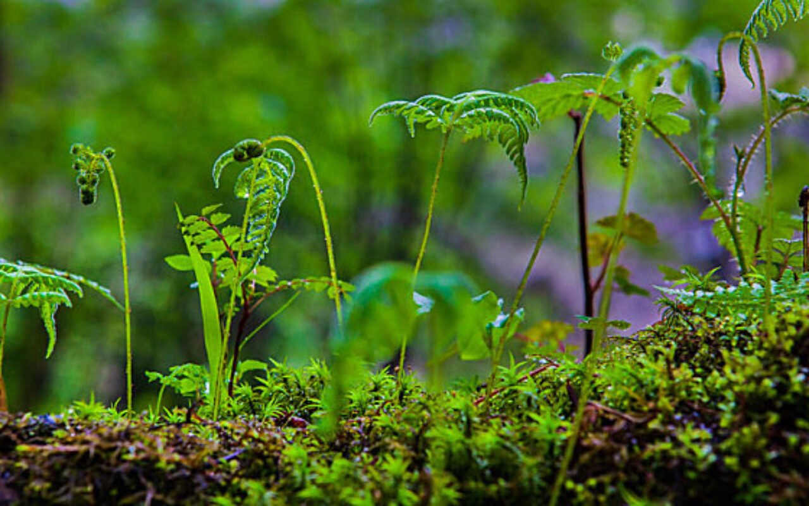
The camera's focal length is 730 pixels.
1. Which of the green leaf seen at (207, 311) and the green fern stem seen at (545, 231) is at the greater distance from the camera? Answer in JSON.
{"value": "green leaf"}
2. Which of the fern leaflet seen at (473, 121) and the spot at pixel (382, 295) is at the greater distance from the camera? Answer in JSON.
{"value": "fern leaflet seen at (473, 121)"}
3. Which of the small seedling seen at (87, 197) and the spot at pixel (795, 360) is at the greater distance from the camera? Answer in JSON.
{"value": "small seedling seen at (87, 197)"}
